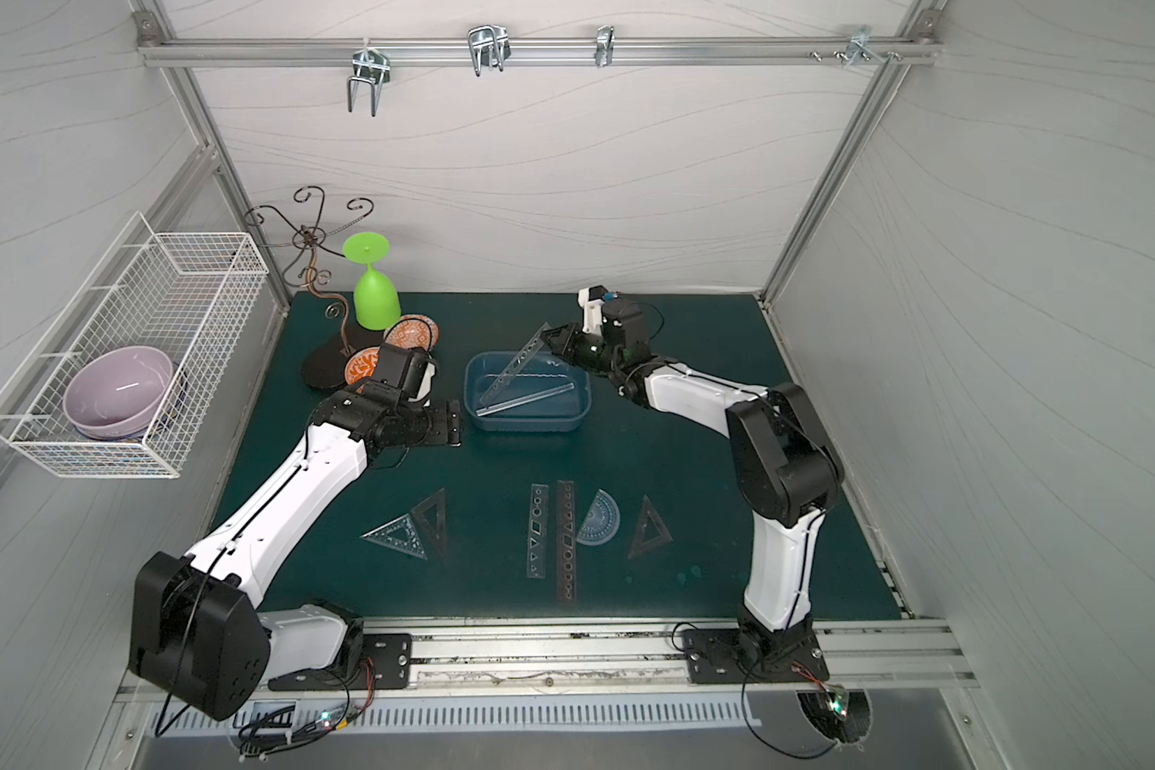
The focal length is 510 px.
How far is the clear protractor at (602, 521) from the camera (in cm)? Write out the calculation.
Edges: (590, 544), (613, 498)
Physical size ~ 8.9 cm
Size in the image = sqrt((613 - 590)**2 + (544 - 498)**2) = 51 px
Distance = focal length * physical size / size in the image = 510 * 8.9 / 51 = 89.0 cm
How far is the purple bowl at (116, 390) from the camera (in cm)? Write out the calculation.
Edges: (92, 437), (139, 344)
Physical size ~ 11.8 cm
Size in the image = sqrt((139 - 92)**2 + (437 - 344)**2) = 104 px
Distance = focal length * physical size / size in the image = 510 * 11.8 / 104 = 57.9 cm
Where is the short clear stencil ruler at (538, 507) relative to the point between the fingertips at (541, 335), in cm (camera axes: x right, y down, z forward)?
-0.9, 30.6, -5.9
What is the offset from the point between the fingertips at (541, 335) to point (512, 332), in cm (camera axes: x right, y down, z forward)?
-5.3, -0.9, 16.8
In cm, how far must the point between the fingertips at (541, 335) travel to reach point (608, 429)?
24.0
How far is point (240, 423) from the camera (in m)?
1.073
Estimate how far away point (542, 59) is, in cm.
80.3
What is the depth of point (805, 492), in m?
0.538
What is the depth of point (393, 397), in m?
0.623
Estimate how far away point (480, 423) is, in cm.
99.7
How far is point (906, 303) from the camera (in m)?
0.852
